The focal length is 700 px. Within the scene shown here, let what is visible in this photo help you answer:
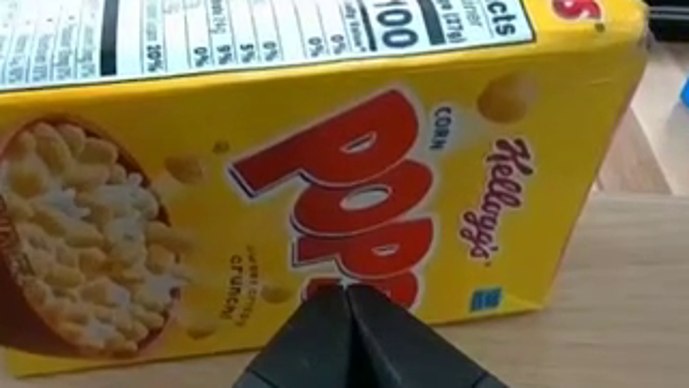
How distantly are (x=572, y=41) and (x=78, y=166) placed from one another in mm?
81

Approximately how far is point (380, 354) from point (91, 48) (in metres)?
0.065

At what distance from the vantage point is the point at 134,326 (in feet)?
0.455

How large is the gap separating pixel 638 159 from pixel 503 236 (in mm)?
348

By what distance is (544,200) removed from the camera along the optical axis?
13.8cm

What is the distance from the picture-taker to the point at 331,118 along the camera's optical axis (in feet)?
0.370

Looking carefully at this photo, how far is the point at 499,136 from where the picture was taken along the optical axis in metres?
0.123

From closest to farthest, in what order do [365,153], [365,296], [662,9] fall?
[365,296] < [365,153] < [662,9]

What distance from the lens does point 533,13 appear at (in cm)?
11.5

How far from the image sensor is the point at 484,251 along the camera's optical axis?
146mm

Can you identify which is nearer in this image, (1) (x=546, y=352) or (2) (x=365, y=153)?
(2) (x=365, y=153)

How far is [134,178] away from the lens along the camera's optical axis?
11.3 centimetres

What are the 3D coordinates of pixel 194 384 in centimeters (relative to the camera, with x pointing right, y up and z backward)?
(-3.2, -4.0, -14.4)

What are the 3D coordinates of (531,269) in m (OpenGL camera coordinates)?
(0.040, -0.016, -0.153)

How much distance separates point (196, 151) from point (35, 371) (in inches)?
2.69

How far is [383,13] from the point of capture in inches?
4.52

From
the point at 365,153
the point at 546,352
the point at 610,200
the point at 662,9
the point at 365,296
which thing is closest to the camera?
the point at 365,296

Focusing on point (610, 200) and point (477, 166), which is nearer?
point (477, 166)

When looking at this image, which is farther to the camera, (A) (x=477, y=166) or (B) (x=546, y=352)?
(B) (x=546, y=352)

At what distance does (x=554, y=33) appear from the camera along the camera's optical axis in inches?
4.46

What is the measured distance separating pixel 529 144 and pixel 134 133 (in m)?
0.069

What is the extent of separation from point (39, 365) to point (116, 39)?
0.074 metres

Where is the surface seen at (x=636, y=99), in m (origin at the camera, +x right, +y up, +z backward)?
(0.205, 0.067, -0.509)
